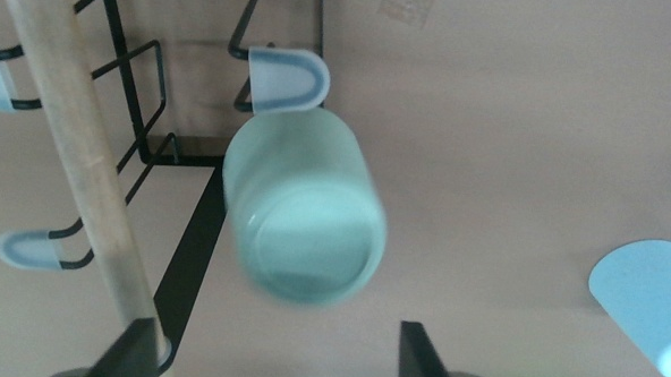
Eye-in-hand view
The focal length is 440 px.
how far do my fingers have to go to hit the light blue cup near (304,205), each way
A rough figure will do.
right by 0.01 m, up by 0.05 m, forward by 0.01 m
